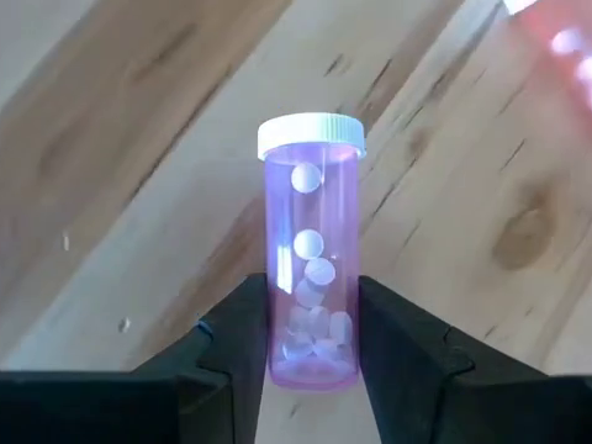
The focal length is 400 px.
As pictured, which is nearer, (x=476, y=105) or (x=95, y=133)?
(x=95, y=133)

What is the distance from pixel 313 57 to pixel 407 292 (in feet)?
0.264

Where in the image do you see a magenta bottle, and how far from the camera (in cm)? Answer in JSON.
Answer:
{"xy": [310, 234], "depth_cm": 9.2}

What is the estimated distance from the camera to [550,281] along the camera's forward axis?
0.456ft

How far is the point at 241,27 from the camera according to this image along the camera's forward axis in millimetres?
122

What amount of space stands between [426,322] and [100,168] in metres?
0.095

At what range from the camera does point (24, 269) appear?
4.25 inches

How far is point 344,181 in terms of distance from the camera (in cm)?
9.5

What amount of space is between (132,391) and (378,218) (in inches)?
4.09

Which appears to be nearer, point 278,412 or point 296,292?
point 296,292

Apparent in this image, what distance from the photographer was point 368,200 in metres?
0.128

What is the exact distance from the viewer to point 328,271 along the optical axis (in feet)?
0.301

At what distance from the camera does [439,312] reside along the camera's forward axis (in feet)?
0.429

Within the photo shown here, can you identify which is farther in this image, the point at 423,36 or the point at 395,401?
the point at 423,36

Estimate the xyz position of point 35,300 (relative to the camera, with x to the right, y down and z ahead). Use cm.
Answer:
(-7.3, 2.2, 10.8)

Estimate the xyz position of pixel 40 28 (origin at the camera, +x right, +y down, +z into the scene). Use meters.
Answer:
(-0.074, -0.056, 0.111)

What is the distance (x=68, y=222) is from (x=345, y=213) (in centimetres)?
7.8

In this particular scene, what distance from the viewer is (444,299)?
0.131 m
